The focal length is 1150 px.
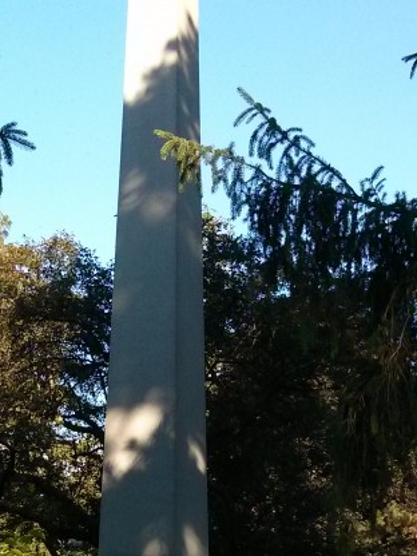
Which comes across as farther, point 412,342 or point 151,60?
point 151,60

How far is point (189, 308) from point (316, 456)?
10977 millimetres

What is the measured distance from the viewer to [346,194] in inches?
272

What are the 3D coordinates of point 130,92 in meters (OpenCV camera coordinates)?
(-0.77, -1.78, 11.46)

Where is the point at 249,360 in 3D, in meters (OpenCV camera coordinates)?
(0.73, 1.48, 20.77)

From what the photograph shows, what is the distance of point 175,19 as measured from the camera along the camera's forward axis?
1159 centimetres

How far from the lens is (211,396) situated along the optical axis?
20.3 m

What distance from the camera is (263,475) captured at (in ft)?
67.1

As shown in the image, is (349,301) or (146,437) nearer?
(349,301)

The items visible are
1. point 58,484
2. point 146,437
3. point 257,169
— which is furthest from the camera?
point 58,484

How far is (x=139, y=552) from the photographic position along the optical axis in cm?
971

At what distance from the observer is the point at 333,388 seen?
20628mm

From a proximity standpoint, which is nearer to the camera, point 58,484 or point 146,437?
point 146,437

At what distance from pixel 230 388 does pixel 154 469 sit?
10472 millimetres

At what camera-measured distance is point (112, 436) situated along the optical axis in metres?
10.3

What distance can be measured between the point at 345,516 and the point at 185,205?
4.20 metres

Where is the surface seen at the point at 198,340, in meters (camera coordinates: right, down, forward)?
(-0.09, 0.58, 10.79)

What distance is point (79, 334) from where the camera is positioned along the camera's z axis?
841 inches

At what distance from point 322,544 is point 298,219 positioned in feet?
52.0

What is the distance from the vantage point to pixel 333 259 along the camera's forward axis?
22.7 ft

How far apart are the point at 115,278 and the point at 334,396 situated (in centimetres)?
977

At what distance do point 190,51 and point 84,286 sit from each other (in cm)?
1080

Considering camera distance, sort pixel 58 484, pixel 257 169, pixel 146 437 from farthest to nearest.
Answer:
1. pixel 58 484
2. pixel 146 437
3. pixel 257 169
